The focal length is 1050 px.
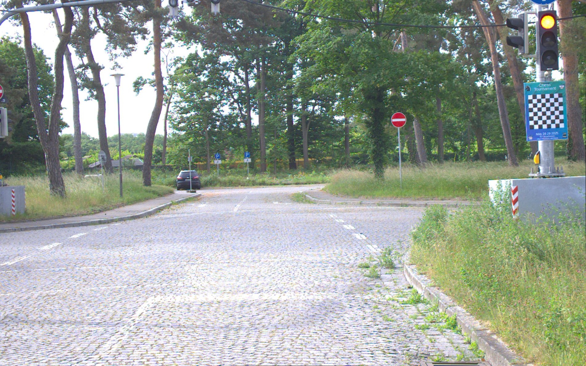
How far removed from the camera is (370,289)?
509 inches

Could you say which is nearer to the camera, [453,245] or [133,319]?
[133,319]

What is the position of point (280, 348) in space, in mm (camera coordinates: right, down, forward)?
(-88, 1386, 8605)

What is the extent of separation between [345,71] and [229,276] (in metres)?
34.6

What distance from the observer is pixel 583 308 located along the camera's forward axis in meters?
8.34

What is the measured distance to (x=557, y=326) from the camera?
304 inches

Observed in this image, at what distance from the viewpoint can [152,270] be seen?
15.4 metres

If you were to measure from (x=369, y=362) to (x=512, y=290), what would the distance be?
8.85 feet

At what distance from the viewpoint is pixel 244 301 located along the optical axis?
38.5ft

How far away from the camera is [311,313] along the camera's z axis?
1076 centimetres

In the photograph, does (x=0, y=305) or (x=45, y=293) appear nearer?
(x=0, y=305)

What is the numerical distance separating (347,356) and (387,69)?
35.1 meters

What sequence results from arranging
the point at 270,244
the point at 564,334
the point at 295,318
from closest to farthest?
the point at 564,334 → the point at 295,318 → the point at 270,244

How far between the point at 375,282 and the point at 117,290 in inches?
130

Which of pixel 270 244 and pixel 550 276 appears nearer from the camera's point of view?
pixel 550 276

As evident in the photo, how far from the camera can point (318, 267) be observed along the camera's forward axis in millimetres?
15036

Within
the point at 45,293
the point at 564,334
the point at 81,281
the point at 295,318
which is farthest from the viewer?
the point at 81,281

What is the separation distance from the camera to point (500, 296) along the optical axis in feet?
31.9

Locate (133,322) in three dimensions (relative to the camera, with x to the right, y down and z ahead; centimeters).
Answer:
(-154, 139, 1019)

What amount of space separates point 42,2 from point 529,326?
27.7m

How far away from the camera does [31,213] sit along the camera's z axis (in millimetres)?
31933

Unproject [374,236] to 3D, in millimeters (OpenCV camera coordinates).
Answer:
(1671, 1147, 21010)

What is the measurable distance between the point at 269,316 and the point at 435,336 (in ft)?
5.91
